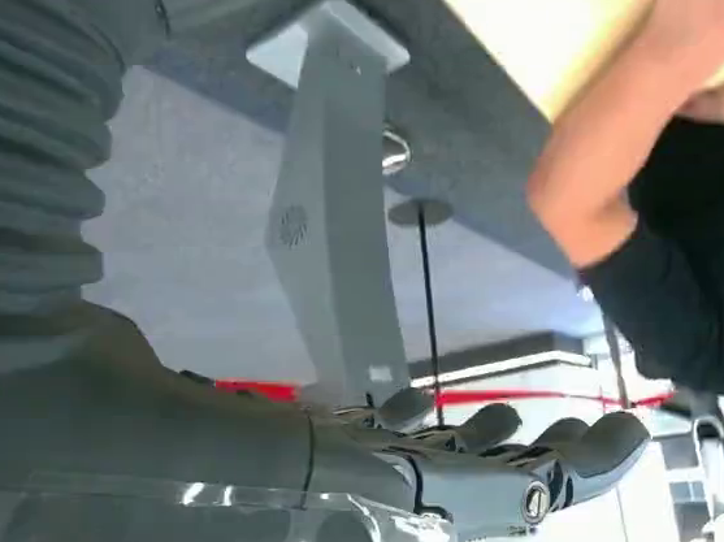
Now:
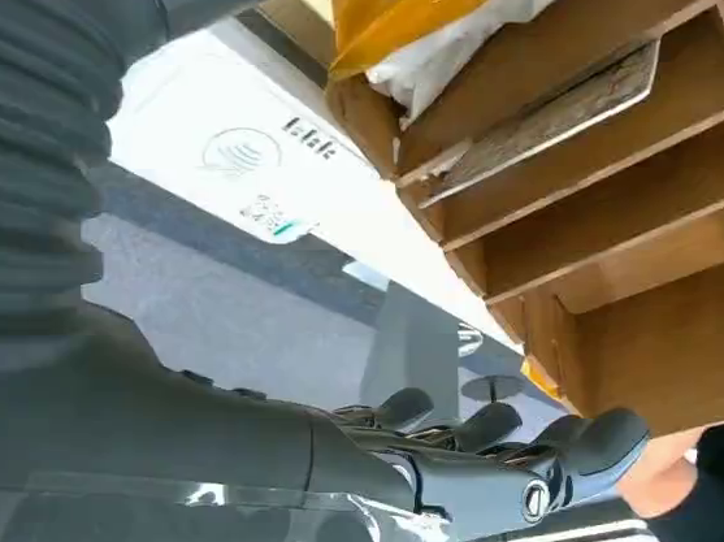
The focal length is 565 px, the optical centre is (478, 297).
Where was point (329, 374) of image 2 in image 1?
[243, 194]
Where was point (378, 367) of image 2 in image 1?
[294, 162]
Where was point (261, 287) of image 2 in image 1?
[151, 79]
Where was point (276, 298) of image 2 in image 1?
[170, 94]
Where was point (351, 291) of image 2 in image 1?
[257, 88]
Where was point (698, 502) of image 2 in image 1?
[636, 249]
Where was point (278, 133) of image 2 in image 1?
out of view
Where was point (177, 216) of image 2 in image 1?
out of view
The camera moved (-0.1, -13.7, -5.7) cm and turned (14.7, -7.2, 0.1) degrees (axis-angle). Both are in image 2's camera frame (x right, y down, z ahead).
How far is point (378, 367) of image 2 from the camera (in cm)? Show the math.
Same point in image 1: (294, 162)
Lens distortion: small
With the camera's turn undone = (294, 162) rotated by (-14.7, 7.2, -0.1) degrees = (374, 312)
Disparity in y = 312 - 367 = -55 px
Pixels from centre = 312 - 297 = 15 px
Depth = (focal length * move down - pixels from centre * move ahead) / disparity = (565 * (-13.7) - 15 * (-5.7)) / (-55) = (-7740.5 - (-85.5)) / (-55) = -7655 / (-55) = 139.2 cm
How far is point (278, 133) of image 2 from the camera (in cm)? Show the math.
Same point in image 1: out of view, so can't triangulate
Depth ≈ 22.9 cm
